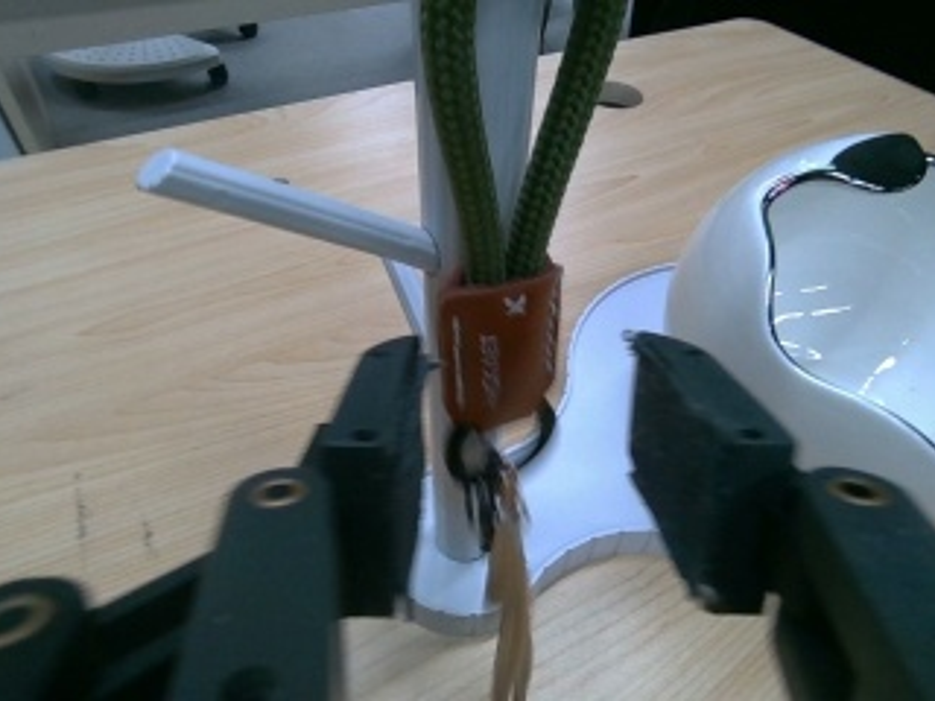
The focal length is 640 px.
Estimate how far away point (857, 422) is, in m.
0.167
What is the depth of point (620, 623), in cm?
21.1
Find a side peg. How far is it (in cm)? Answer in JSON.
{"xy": [287, 205], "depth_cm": 9.7}
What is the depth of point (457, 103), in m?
0.080
